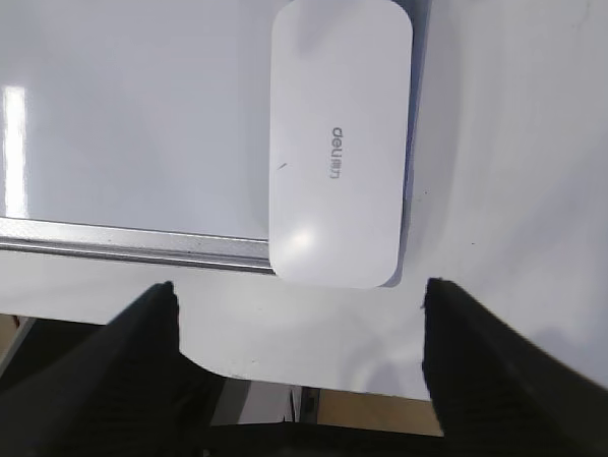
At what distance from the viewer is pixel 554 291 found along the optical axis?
0.915ft

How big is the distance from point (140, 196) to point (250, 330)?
0.324 feet

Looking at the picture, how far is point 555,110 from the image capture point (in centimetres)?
25.5

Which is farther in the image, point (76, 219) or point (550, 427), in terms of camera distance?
point (76, 219)

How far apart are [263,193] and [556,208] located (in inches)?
6.15

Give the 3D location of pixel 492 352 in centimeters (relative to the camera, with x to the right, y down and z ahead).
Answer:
(3.2, 2.1, 8.7)

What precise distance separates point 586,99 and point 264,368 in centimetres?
22.9

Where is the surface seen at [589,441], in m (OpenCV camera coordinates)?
(0.034, 0.026, 0.062)

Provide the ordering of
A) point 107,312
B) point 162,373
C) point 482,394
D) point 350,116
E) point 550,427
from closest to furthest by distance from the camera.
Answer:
point 550,427 → point 482,394 → point 162,373 → point 350,116 → point 107,312

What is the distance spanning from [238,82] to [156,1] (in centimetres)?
5.7

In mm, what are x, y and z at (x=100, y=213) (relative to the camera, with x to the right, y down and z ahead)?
(-113, -9, 277)

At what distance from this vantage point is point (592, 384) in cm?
7.8

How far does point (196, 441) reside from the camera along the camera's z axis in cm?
32.6

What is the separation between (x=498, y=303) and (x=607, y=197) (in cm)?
7.9

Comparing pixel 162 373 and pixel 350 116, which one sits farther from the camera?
pixel 350 116

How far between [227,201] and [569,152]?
18.2 cm

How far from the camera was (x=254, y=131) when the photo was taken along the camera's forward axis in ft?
0.856

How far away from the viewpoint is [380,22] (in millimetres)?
216

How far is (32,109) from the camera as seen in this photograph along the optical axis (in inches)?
10.44

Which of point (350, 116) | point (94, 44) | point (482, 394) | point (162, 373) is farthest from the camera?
point (94, 44)

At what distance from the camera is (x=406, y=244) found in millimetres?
277

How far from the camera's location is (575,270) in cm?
27.5

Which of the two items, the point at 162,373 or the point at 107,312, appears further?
the point at 107,312
